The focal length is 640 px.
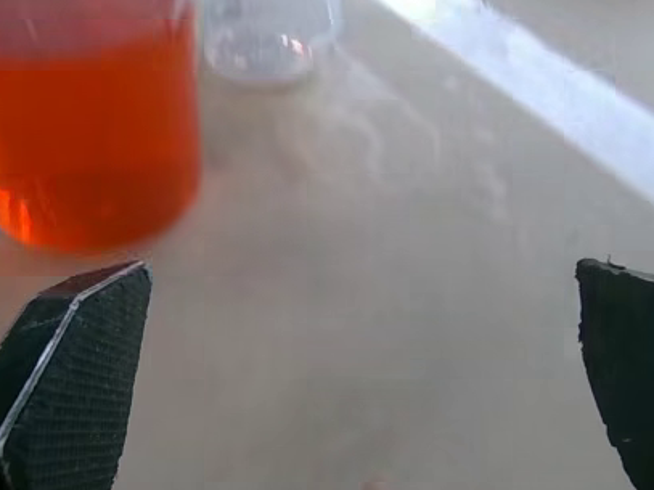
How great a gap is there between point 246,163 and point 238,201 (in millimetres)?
24

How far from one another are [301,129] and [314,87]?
3.2 cm

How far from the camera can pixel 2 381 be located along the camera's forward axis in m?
0.06

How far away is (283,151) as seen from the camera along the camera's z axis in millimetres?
264

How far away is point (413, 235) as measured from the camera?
233 millimetres

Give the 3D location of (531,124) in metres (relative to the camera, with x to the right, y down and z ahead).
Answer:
(0.091, -0.054, 0.288)

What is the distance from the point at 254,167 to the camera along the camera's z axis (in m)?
0.26

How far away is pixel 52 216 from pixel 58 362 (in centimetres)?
14.9

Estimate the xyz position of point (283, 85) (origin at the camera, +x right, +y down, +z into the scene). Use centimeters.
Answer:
(-2.0, -7.4, 29.7)

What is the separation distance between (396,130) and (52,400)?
22.9cm

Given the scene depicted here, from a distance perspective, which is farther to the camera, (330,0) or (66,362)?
(330,0)

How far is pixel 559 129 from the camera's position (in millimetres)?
287

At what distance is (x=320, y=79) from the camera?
30.1 cm

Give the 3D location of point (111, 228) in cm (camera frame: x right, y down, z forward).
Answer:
(-7.2, -0.5, 21.1)

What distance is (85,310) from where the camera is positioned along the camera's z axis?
7.7cm

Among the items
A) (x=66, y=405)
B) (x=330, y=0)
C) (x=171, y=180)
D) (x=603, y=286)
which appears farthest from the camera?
(x=330, y=0)

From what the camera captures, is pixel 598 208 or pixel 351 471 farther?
pixel 598 208

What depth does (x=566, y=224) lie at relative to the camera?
0.24 metres

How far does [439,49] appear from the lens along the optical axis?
327 mm

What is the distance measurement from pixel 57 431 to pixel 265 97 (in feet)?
0.79

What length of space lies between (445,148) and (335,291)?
9.7 cm

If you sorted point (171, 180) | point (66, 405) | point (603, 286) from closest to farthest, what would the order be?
1. point (66, 405)
2. point (603, 286)
3. point (171, 180)

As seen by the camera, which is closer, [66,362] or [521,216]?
[66,362]
